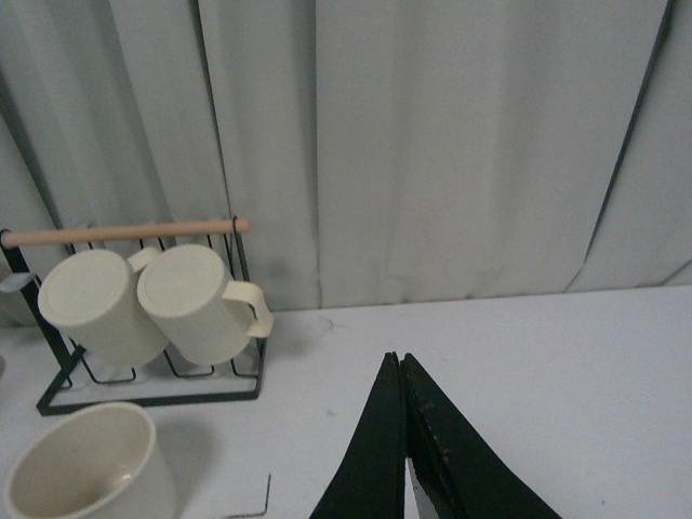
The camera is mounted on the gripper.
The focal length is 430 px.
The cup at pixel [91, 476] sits 13.7 in from the camera.
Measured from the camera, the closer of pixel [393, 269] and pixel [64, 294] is pixel [64, 294].
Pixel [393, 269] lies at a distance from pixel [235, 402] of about 9.5 in.
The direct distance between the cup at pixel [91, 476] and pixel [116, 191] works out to 10.5 in.
